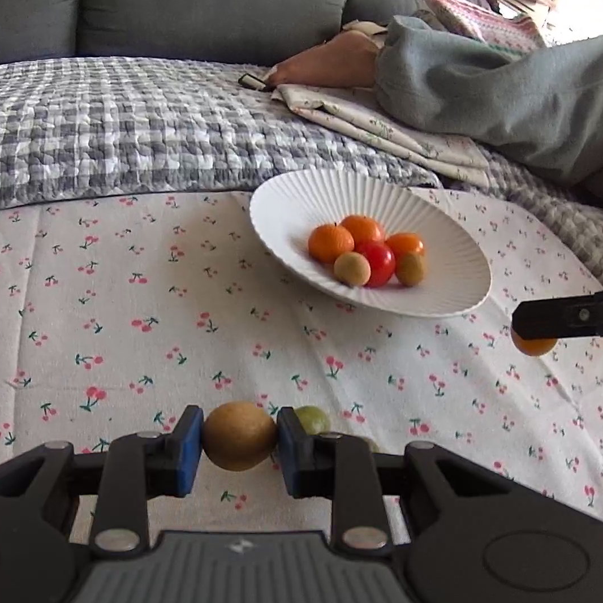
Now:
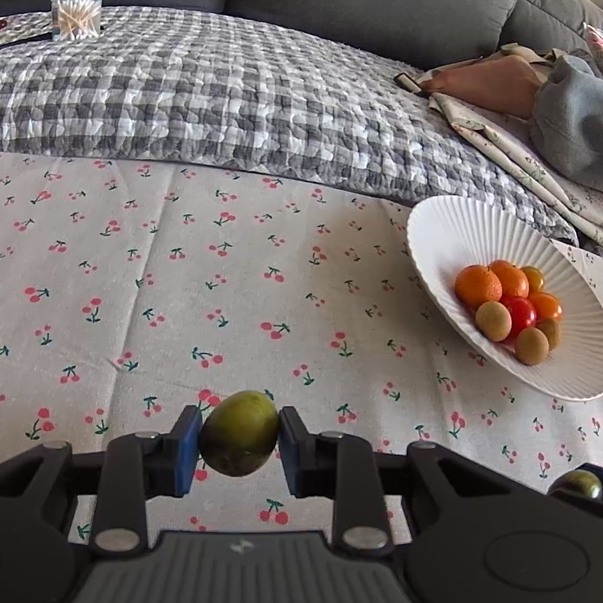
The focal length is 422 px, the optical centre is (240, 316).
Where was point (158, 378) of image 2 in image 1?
[50, 387]
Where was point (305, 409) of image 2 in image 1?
[182, 384]
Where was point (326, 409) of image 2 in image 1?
[202, 380]
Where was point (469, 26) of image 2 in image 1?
[309, 15]
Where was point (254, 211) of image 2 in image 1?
[114, 229]
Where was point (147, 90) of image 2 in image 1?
[5, 143]
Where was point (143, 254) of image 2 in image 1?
[22, 288]
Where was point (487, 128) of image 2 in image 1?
[326, 103]
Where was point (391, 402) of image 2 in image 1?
[262, 361]
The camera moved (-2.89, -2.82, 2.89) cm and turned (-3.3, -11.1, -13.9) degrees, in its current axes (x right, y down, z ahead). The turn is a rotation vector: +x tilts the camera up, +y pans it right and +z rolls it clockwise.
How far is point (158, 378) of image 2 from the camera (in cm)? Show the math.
In image 1: (50, 387)
Lens distortion: too large to triangulate
Estimated depth ≈ 22.5 cm
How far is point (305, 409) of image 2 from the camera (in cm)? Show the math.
In image 1: (182, 384)
Lens distortion: small
Without the rotation = (182, 384) rotated by (3.3, 11.1, 13.9) degrees = (252, 353)
Disparity in y = 353 - 409 = -56 px
Pixels from centre = 353 - 316 = 37 px
Depth = (focal length × move down - pixels from centre × move ahead) / disparity = (422 × (-2.82) - 37 × 2.89) / (-56) = (-1190.04 - 106.93) / (-56) = -1296.97 / (-56) = 23.2 cm
